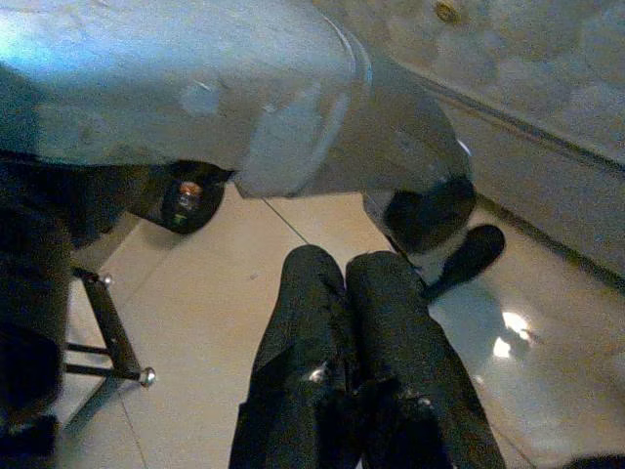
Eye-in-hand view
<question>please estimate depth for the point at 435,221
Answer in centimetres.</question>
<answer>32.5 cm.</answer>
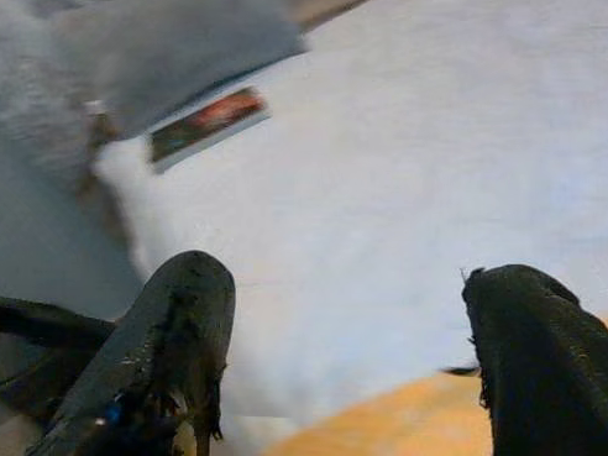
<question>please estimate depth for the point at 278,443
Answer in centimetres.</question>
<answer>36.2 cm.</answer>
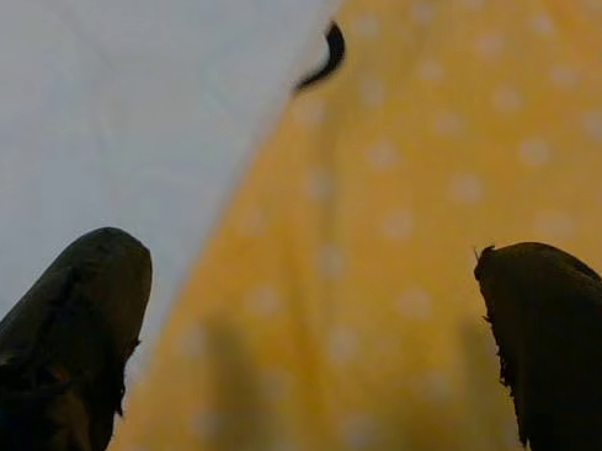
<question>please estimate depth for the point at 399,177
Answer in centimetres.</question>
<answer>18.0 cm.</answer>
